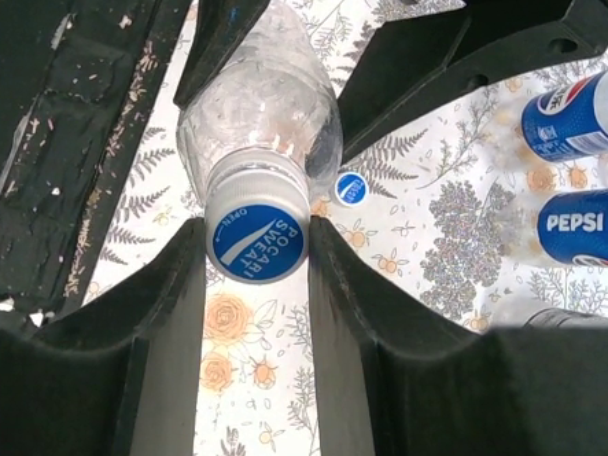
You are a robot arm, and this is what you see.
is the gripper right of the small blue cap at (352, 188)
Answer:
Nope.
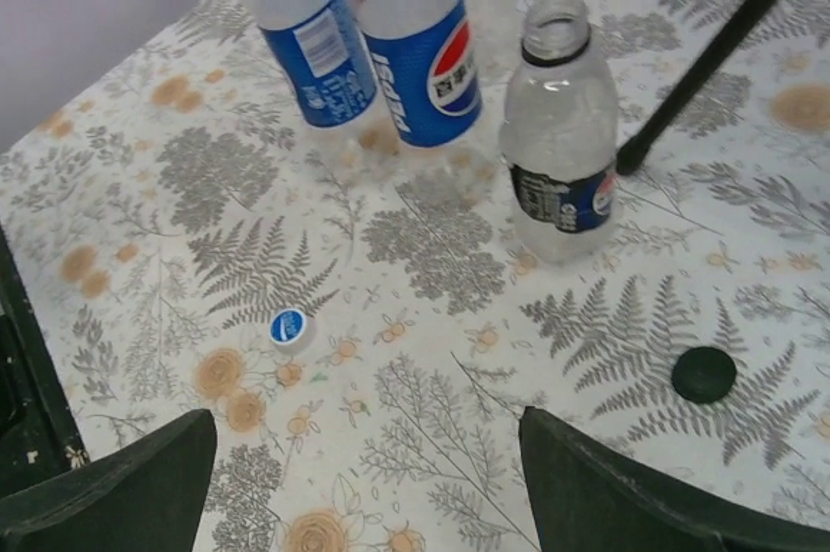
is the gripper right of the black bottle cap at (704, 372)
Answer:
Nope.
